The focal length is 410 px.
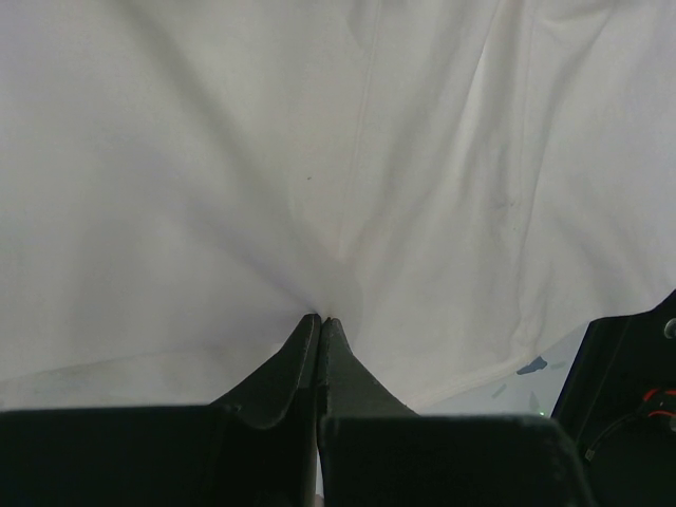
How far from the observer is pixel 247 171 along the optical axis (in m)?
0.171

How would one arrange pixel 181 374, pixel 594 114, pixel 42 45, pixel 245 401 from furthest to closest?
pixel 594 114 > pixel 181 374 > pixel 42 45 > pixel 245 401

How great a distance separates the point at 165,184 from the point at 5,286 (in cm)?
7.3

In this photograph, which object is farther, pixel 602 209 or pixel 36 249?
pixel 602 209

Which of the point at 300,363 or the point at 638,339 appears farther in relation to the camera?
the point at 638,339

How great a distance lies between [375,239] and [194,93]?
0.098m

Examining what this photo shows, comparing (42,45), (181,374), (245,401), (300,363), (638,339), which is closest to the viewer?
(245,401)

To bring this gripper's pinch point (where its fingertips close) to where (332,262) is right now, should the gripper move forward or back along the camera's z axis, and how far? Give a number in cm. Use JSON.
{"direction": "forward", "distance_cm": 4.3}

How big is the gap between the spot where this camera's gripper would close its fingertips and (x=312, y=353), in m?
0.043

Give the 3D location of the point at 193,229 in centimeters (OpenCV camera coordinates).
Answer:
(-6.3, -1.1, 17.2)

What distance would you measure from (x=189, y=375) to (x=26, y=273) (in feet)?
0.253

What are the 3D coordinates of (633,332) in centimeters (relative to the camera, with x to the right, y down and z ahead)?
(17.2, 4.5, 24.2)

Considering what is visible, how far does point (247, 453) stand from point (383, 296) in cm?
16.1

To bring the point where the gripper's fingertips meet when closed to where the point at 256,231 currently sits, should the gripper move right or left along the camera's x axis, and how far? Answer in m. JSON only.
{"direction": "left", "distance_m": 0.030}

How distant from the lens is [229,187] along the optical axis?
0.171 m

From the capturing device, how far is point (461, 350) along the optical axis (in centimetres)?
22.2

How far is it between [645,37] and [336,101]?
0.536 ft

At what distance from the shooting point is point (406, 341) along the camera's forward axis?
0.212 m

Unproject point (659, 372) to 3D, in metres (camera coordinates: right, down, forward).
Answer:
(0.199, 0.073, 0.257)

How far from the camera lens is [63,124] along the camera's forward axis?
0.150 m

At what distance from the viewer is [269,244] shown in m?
0.181

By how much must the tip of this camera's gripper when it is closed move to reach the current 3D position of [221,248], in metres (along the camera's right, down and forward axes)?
(-0.045, -0.028, 0.028)

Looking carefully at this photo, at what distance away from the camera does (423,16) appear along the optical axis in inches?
6.86

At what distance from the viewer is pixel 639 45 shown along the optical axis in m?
0.204

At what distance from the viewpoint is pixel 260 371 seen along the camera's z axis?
0.093 m

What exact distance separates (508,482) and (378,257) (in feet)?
0.549

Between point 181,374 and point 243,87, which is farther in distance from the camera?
point 181,374
